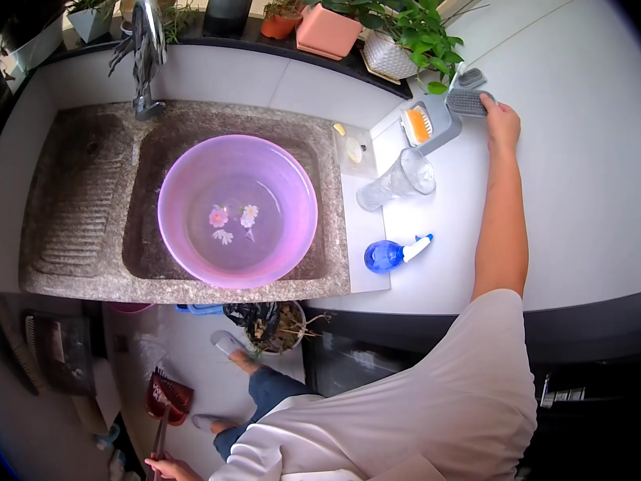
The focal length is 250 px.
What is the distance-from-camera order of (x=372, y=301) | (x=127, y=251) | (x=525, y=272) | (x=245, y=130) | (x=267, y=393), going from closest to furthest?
(x=525, y=272)
(x=127, y=251)
(x=267, y=393)
(x=245, y=130)
(x=372, y=301)

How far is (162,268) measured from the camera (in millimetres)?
590

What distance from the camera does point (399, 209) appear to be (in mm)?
685

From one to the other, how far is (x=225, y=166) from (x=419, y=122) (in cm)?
56.3

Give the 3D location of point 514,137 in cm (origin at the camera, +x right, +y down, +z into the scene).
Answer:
(34.0, -18.1, 30.2)

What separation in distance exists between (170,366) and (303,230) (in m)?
1.050

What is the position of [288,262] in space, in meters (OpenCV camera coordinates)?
(-0.078, 0.054, 0.593)

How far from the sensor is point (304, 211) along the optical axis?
0.639 meters

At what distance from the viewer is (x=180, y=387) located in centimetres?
97.5

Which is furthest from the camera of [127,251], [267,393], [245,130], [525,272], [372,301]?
[372,301]

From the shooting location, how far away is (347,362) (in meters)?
1.288

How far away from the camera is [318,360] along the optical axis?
4.200 feet

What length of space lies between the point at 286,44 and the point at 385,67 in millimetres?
255

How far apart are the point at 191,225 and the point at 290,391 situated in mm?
530

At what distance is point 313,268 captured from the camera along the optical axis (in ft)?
2.613

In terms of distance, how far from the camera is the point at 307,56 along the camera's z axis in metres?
0.462

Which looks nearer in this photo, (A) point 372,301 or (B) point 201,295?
(B) point 201,295

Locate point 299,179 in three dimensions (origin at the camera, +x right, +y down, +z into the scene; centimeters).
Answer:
(-5.6, -15.9, 63.3)

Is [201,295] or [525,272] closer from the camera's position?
[525,272]

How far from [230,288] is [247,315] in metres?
0.293

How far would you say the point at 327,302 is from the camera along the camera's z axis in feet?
3.557

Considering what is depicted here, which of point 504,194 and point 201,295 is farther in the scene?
point 201,295

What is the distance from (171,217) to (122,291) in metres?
0.211
